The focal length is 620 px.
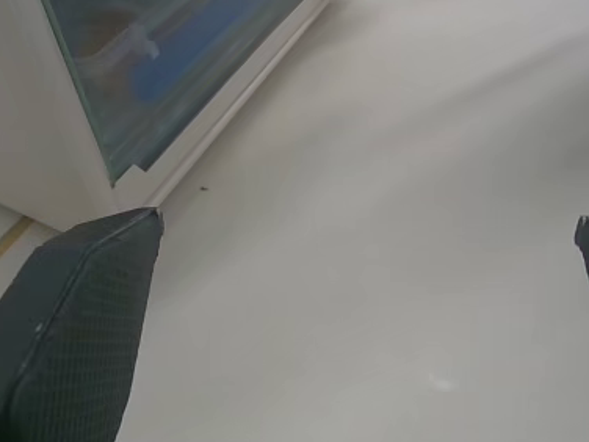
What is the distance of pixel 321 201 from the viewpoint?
367mm

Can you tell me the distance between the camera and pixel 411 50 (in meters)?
0.450

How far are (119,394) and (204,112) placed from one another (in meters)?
0.289

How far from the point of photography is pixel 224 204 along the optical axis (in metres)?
0.363

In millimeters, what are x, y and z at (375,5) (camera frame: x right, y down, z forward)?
(65, -173, 484)

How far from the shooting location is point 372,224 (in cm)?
35.6

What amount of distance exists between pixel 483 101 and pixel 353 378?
8.62 inches

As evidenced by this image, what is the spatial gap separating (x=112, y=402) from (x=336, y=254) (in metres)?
0.267

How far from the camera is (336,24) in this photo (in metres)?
0.471

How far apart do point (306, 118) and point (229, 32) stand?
79mm

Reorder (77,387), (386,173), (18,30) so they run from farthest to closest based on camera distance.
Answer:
(386,173)
(18,30)
(77,387)

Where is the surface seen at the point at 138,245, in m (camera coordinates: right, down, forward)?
(-0.023, 0.003, 0.092)

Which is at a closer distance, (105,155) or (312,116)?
(105,155)

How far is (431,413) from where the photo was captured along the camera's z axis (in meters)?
0.288

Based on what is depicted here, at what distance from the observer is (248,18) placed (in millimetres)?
374

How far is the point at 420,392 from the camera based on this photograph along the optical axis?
0.294 m

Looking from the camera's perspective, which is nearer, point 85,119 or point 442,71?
point 85,119

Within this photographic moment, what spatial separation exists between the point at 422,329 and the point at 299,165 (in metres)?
0.129

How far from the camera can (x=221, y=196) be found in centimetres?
36.7

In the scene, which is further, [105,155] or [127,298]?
[105,155]

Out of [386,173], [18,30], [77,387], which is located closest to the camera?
[77,387]

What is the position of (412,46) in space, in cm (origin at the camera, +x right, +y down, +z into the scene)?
(8.9, -13.1, 45.4)

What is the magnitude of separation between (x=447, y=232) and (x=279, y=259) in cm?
9.6
